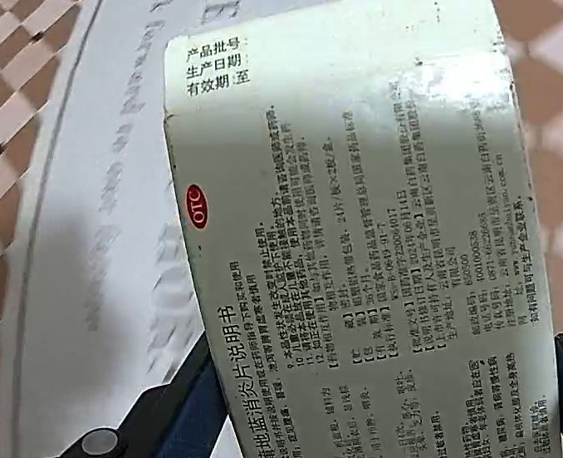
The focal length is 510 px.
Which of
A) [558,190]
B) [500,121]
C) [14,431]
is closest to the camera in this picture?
[500,121]

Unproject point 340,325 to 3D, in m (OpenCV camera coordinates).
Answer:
(0.012, 0.020, 0.103)

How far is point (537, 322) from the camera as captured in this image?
0.315ft

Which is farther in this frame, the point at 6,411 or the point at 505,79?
the point at 6,411

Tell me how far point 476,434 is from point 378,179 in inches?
2.34

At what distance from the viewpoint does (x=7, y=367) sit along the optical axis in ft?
1.116

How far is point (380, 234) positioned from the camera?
100 mm

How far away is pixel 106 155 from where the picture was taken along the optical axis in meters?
0.363

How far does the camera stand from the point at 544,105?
266mm

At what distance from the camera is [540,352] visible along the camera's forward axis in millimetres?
96

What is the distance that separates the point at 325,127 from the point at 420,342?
0.048 m

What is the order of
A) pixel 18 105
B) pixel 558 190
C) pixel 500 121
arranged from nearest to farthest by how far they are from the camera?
pixel 500 121
pixel 558 190
pixel 18 105

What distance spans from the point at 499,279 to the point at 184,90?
79 mm

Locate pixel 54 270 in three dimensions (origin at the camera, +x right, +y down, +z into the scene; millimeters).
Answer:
(-168, 31, 348)

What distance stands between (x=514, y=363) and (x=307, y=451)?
0.050 meters

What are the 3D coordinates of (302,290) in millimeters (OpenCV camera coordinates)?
(4, 13, 104)

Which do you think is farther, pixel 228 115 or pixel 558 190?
pixel 558 190

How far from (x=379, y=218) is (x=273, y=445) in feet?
0.187

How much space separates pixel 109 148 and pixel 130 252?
8.7 cm

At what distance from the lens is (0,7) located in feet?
1.681

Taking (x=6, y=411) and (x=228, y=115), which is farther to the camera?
(x=6, y=411)

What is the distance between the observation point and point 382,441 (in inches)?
4.10

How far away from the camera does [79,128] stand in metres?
0.384
